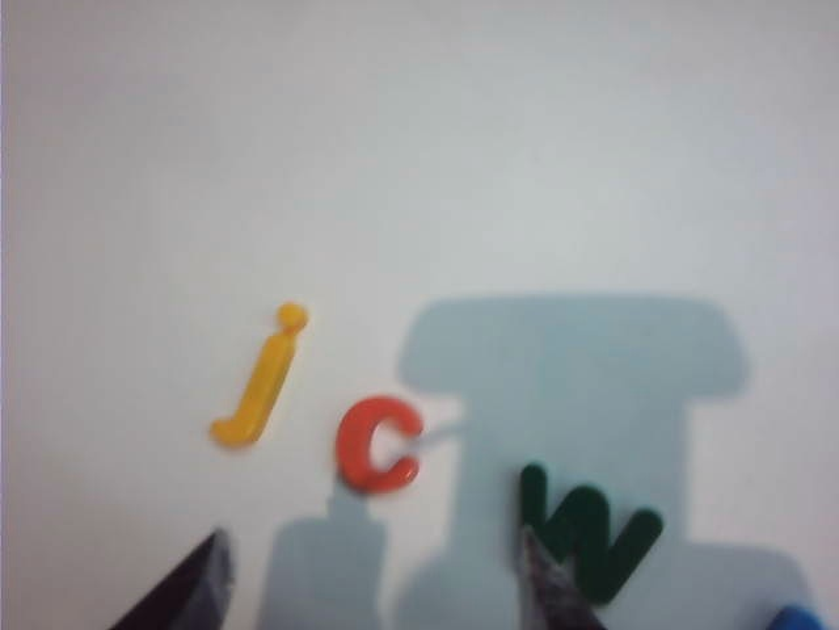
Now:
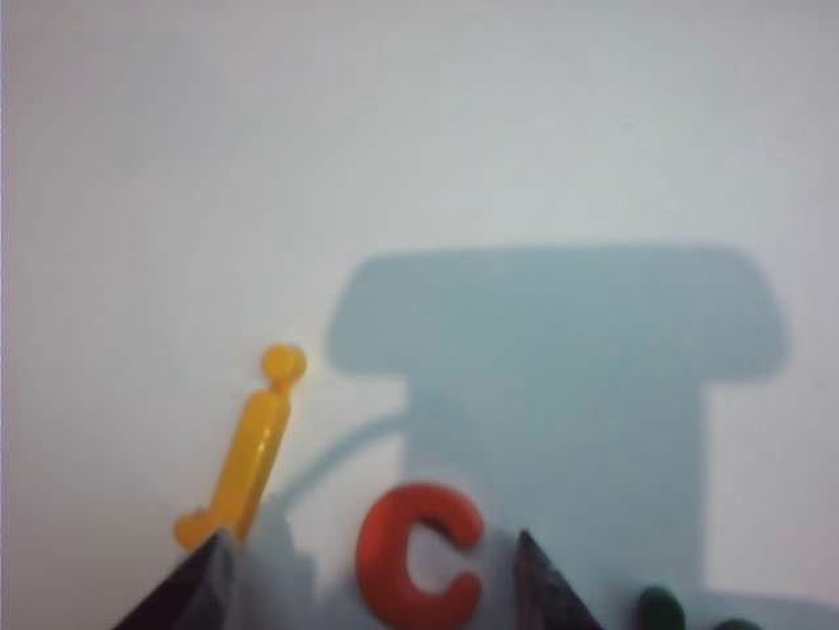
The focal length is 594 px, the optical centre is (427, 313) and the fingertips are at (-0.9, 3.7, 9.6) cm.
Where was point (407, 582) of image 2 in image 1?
[368, 461]
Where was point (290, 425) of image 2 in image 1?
[296, 360]
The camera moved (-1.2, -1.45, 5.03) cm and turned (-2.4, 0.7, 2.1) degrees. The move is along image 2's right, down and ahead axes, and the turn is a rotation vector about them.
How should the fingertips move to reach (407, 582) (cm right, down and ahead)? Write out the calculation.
Match in image 1: (368, 461)
Lens distortion: small
Without the rotation = (368, 461) rotated by (2.4, -0.7, -2.1) degrees = (366, 437)
Shift in y = 437 - 582 = -145 px
Pixels from centre = 437 - 313 = 124 px
Depth = (focal length * move down - pixels from centre * move ahead) / shift = (594 * (-1.45) - 124 * 5.03) / (-145) = (-861.3 - 623.72) / (-145) = -1485.02 / (-145) = 10.2 cm
Right of the camera = (x - centre x) * depth / focal length = (407 - 427) * 10.2 / 594 = -0.3 cm
Down from the camera = (y - centre y) * depth / focal length = (582 - 313) * 10.2 / 594 = 4.6 cm
From the fingertips = (right, down, depth) - fingertips = (-0.3, 4.6, 10.2) - (-0.9, 3.7, 9.6) = (0.6, 0.9, 0.6) cm
Between the fingers? maybe
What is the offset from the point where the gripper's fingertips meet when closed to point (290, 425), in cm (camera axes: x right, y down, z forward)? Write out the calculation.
Match in image 1: (296, 360)
Lens distortion: small
Without the rotation = (296, 360) rotated by (2.4, -0.7, -2.1) degrees = (290, 340)
Shift in y = 340 - 425 = -85 px
Pixels from centre = 340 - 313 = 27 px
Depth = (focal length * move down - pixels from centre * move ahead) / shift = (594 * (-1.45) - 27 * 5.03) / (-85) = (-861.3 - 135.81) / (-85) = -997.11 / (-85) = 11.7 cm
Right of the camera = (x - centre x) * depth / focal length = (290 - 427) * 11.7 / 594 = -2.7 cm
Down from the camera = (y - centre y) * depth / focal length = (425 - 313) * 11.7 / 594 = 2.2 cm
From the fingertips = (right, down, depth) - fingertips = (-2.7, 2.2, 11.7) - (-0.9, 3.7, 9.6) = (-1.8, -1.5, 2.1) cm
Between the fingers? no
